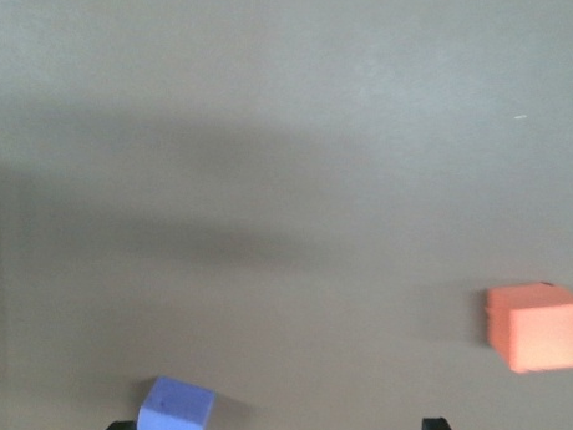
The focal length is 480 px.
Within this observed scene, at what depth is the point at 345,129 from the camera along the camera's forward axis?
16.78 inches

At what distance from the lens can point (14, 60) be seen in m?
0.436

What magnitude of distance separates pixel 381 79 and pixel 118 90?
22.7cm

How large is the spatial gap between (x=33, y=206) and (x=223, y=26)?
241mm

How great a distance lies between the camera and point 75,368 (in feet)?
1.625

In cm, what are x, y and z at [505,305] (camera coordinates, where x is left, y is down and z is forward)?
(-19.1, 7.9, 40.7)

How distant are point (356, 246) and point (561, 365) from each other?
8.12 inches

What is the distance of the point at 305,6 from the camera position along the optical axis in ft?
1.341

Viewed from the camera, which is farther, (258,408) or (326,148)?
(258,408)

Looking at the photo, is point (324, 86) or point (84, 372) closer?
point (324, 86)

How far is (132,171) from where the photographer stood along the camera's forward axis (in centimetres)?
44.9

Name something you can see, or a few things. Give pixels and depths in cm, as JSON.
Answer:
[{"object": "purple cube", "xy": [173, 424], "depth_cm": 43.6}, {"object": "orange-red block", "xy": [538, 329], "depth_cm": 38.9}]

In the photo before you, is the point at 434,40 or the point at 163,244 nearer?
the point at 434,40

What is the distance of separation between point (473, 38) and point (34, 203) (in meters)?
0.418

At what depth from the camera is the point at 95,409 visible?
504 mm

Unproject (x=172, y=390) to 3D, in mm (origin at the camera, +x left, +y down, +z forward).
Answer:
(113, 175, 473)

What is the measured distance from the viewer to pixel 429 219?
1.433ft

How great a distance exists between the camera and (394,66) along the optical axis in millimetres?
412
